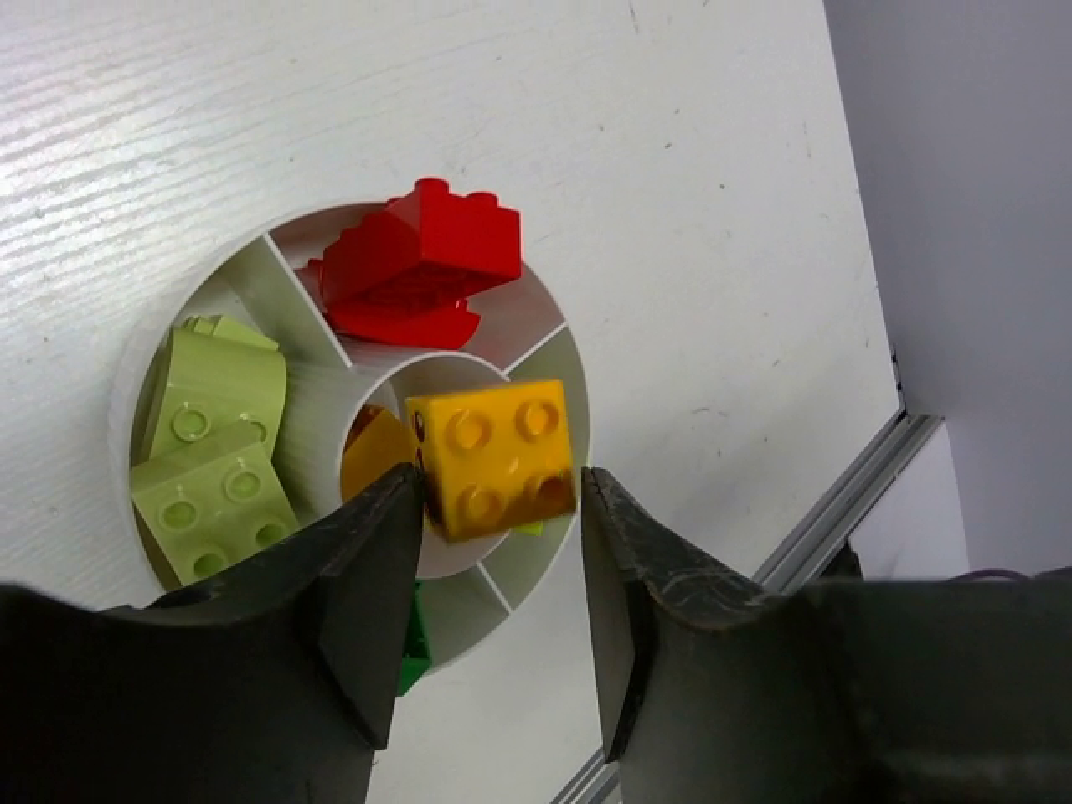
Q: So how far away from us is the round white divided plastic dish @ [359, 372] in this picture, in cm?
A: The depth is 17.6 centimetres.
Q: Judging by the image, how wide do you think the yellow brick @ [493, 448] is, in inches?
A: Something like 1.3 inches.
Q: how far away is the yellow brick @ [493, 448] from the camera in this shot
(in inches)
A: 5.5 inches.
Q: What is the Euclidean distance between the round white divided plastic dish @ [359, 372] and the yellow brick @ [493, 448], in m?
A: About 0.055 metres apart.
